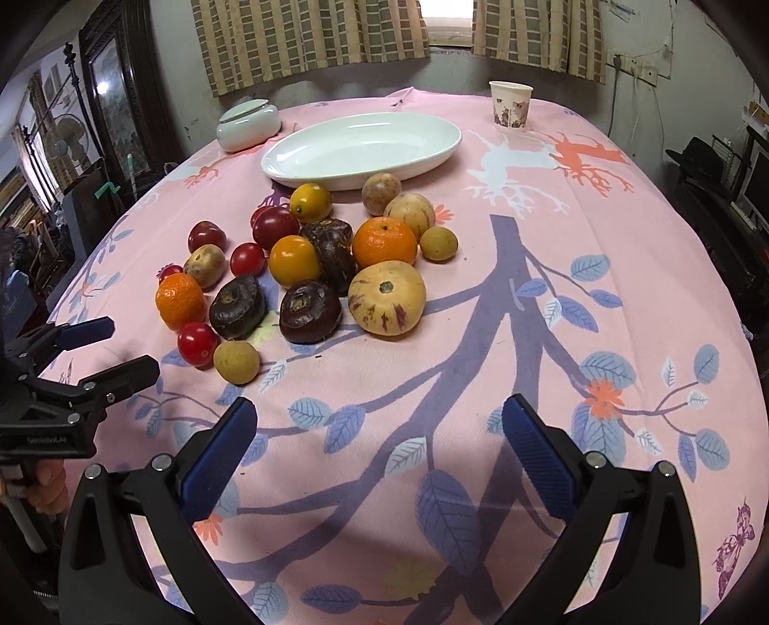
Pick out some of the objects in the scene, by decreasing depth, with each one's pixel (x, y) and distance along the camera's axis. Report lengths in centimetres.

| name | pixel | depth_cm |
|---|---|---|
| white oval plate | [340, 154] | 36.0 |
| white paper cup | [511, 101] | 33.5 |
| yellow tomato | [309, 202] | 24.1 |
| red tomato | [205, 232] | 23.9 |
| red tomato | [275, 223] | 22.5 |
| dark purple round fruit | [311, 231] | 22.0 |
| red tomato | [248, 258] | 21.8 |
| small yellow-green fruit | [438, 243] | 20.4 |
| yellow tomato | [293, 259] | 19.4 |
| dark purple round fruit | [239, 306] | 18.4 |
| dark purple round fruit | [310, 312] | 17.5 |
| red tomato | [197, 342] | 16.8 |
| small yellow-green fruit | [238, 362] | 15.8 |

